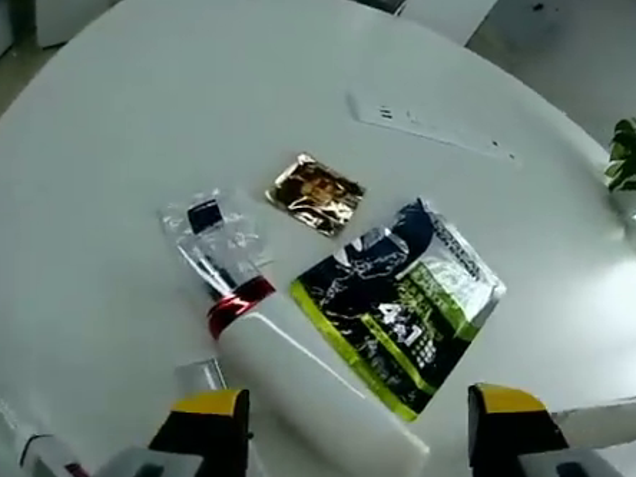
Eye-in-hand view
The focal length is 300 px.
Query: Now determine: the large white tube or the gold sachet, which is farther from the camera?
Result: the gold sachet
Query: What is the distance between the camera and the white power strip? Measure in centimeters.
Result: about 35.0 centimeters
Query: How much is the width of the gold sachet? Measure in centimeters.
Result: about 6.3 centimeters
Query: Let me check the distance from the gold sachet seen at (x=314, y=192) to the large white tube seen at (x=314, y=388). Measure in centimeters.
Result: about 14.7 centimeters
